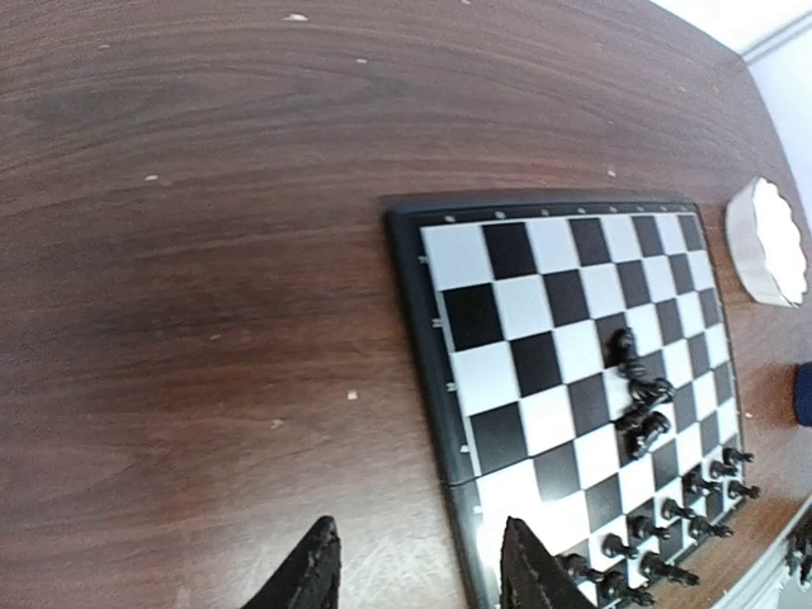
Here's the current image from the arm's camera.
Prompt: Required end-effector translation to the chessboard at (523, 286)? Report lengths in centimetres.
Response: Travel 5.5 cm right, 0.8 cm up and 15.2 cm forward.

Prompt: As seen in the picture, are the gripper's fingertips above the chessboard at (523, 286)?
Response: No.

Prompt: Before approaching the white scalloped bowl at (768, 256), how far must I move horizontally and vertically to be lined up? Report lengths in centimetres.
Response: Move 32.6 cm right and 1.2 cm up.

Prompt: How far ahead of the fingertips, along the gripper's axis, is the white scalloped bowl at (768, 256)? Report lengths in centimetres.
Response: 24.3 cm or so.

